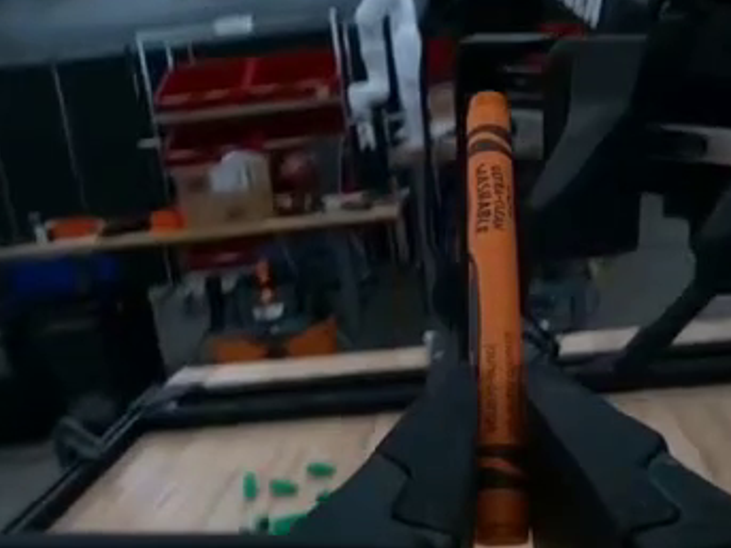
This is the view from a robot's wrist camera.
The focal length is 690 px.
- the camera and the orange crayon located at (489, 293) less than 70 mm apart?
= No
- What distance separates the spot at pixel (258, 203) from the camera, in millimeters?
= 2813
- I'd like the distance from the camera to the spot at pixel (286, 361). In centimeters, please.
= 87.9
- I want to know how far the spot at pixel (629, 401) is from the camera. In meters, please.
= 0.645
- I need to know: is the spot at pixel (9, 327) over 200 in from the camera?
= No
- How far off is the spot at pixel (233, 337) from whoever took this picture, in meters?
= 2.544
